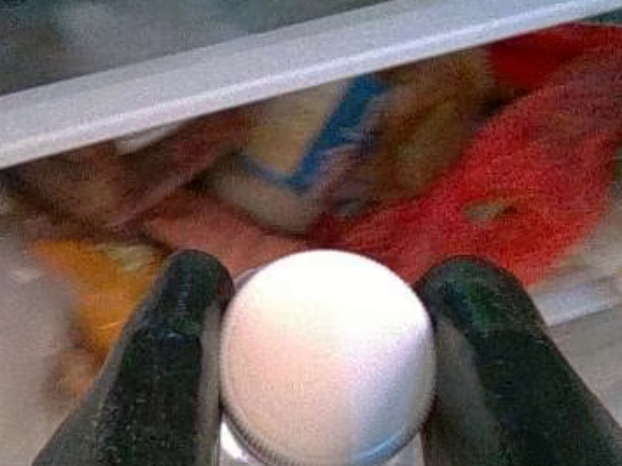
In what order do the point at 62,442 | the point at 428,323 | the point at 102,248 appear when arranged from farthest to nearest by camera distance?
the point at 102,248 > the point at 428,323 > the point at 62,442

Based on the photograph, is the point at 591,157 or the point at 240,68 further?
the point at 591,157

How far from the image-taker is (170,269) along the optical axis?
94 millimetres

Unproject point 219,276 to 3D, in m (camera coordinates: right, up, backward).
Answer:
(-0.012, -0.006, -0.093)

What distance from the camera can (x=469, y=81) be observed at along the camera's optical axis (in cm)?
44.7

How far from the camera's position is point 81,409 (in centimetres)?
6.8

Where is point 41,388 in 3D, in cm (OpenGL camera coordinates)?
(-14.1, -8.1, -36.0)

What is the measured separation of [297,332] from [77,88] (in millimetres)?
201

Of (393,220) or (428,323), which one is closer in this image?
(428,323)

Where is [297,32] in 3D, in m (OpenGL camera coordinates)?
(-0.005, 0.078, -0.282)

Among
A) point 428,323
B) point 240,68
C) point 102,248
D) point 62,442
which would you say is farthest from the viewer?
point 102,248

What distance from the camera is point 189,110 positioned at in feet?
0.875

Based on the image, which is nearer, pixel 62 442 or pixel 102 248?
pixel 62 442

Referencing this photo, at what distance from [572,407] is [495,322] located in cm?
1.6

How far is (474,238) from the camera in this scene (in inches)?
17.29

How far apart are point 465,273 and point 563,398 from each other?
0.027 meters

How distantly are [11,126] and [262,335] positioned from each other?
195 mm

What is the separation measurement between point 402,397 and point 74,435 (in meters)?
0.038

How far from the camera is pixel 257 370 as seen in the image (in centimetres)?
8.5

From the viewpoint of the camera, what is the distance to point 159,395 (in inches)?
2.65

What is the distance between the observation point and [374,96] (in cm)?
43.9

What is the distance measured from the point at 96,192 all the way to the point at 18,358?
100 mm

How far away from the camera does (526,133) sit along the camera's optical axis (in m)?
0.422
